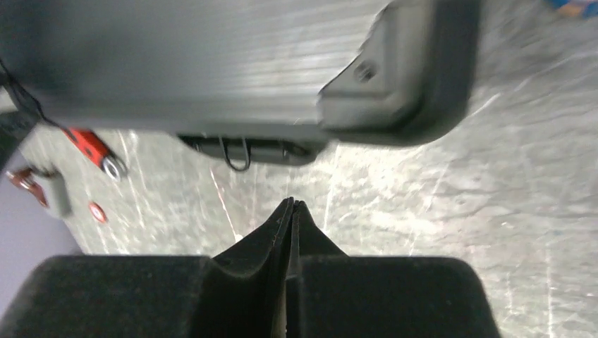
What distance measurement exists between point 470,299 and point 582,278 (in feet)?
0.754

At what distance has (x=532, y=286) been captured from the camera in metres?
0.208

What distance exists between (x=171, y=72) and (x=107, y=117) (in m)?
0.076

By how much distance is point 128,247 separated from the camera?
523 millimetres

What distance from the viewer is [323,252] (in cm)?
8.3

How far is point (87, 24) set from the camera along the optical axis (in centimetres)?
15.7

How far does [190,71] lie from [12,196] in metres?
0.712

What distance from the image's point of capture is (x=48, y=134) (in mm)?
481

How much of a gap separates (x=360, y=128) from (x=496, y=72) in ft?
0.359

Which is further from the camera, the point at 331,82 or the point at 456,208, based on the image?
the point at 456,208

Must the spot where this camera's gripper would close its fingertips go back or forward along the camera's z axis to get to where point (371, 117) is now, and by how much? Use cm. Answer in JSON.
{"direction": "back", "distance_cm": 4.5}

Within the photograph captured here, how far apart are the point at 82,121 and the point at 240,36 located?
155 mm

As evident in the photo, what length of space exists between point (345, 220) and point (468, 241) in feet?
0.309

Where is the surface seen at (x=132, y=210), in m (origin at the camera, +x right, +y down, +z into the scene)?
(-0.256, 0.063, 0.452)

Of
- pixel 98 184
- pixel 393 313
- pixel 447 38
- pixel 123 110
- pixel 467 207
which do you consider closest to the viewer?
pixel 393 313

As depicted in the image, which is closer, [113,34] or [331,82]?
[331,82]

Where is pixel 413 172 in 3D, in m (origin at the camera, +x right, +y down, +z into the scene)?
(0.076, 0.003, 0.214)

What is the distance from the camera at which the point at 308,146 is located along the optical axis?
228 mm

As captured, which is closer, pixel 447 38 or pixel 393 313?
pixel 393 313

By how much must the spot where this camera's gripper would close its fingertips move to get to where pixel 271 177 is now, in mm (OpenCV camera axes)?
(-25, -9, 134)

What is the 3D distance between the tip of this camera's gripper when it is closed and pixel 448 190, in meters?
0.118

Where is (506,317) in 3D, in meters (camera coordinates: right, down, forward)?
(0.152, 0.113, 0.227)

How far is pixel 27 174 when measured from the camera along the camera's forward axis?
1.816ft

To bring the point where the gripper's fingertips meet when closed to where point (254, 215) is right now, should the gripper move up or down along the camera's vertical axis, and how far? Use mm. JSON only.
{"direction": "down", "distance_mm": 32}

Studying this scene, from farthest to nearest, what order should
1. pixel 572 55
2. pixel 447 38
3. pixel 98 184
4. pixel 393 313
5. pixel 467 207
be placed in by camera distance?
pixel 98 184, pixel 467 207, pixel 572 55, pixel 447 38, pixel 393 313

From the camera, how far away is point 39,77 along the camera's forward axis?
206 millimetres

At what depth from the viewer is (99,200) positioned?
19.52 inches
